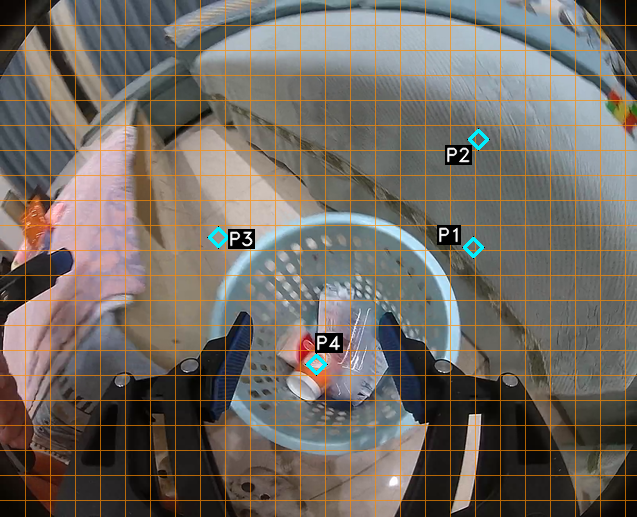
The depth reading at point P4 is thirty-four centimetres.
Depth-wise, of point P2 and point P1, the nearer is point P2.
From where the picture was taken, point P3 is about sixty-nine centimetres away.
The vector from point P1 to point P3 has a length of sixty-five centimetres.
